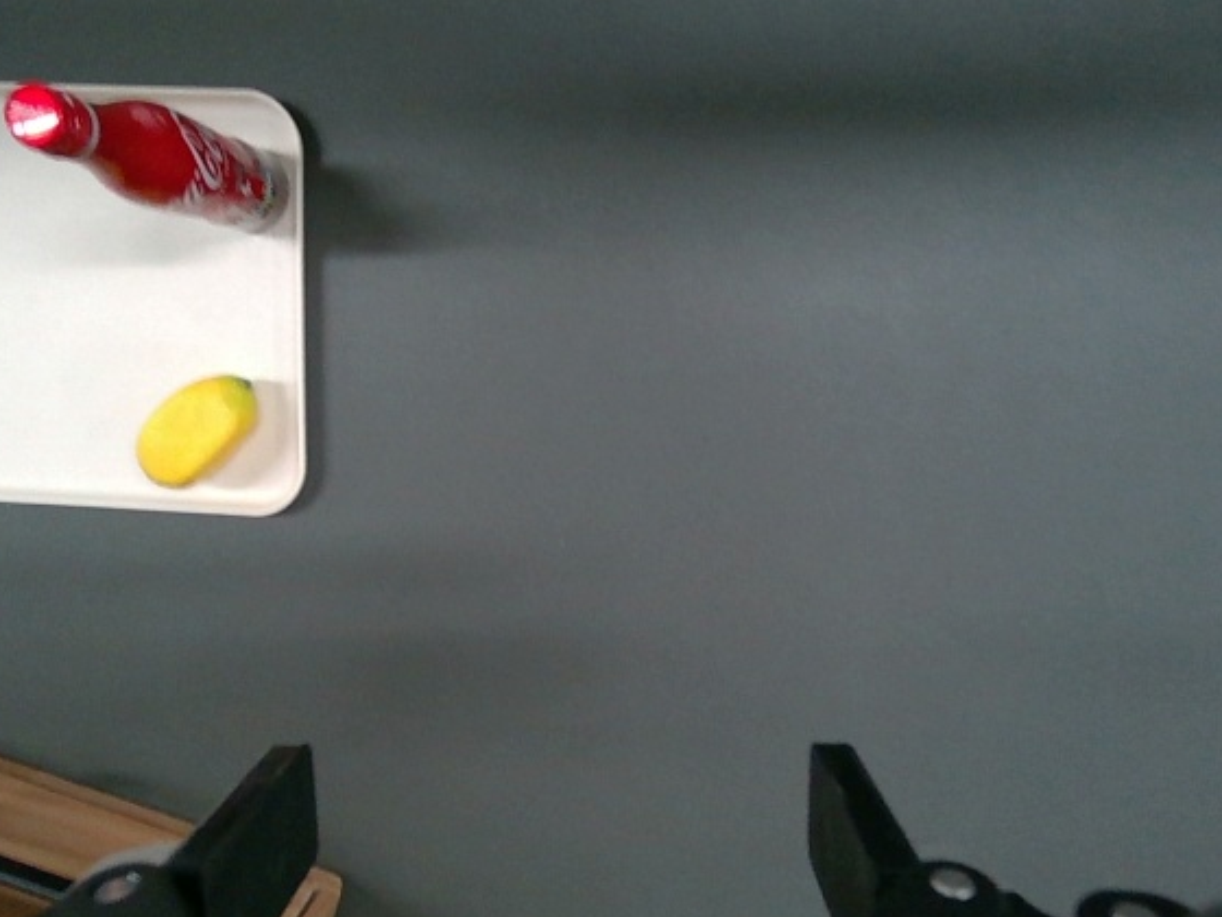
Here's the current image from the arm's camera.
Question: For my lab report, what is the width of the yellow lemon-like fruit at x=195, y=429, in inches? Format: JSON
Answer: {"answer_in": 2.0}

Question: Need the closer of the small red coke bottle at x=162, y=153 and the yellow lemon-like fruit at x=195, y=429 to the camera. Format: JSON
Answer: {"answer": "small red coke bottle"}

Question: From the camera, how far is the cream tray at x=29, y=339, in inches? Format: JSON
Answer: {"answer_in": 21.8}

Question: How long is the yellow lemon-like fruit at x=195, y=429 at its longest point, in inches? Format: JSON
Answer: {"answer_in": 3.3}

